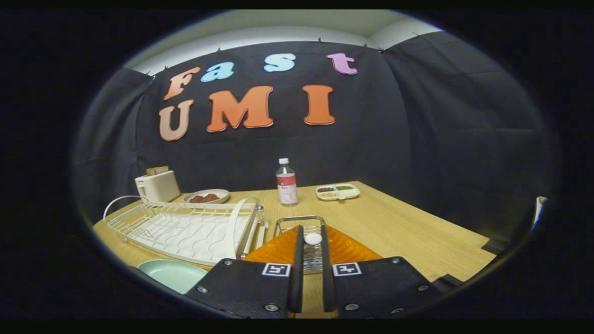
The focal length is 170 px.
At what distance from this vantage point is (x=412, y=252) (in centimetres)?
20.4

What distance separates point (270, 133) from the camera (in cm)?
74.0

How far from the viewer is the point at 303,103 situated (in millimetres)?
735

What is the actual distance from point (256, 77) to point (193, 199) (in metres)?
0.708

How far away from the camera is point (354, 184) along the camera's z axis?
2.444ft

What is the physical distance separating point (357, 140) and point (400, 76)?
0.578m

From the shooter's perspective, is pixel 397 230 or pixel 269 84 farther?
pixel 269 84

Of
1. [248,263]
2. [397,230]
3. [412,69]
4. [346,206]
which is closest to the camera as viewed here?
[248,263]

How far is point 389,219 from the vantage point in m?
0.361

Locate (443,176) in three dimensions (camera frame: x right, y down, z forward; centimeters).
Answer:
(74.3, 5.1, 60.1)

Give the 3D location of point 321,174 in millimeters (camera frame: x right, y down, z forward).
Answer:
(119, 42, 788)

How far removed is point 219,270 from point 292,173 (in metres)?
0.464

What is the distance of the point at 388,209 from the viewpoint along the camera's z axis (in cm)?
42.2

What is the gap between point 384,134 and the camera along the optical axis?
30.76 inches

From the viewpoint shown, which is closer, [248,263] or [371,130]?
[248,263]

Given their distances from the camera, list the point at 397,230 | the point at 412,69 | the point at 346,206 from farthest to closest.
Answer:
the point at 412,69, the point at 346,206, the point at 397,230

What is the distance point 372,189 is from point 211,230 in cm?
62.6

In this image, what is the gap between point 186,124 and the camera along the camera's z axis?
699 mm

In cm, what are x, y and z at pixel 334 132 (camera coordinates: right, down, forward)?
(18.1, -19.1, 76.8)

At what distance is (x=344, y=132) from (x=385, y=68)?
0.579 m

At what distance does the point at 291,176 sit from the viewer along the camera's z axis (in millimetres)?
518

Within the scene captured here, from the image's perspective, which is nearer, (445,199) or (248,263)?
(248,263)

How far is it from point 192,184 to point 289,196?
55.9 centimetres
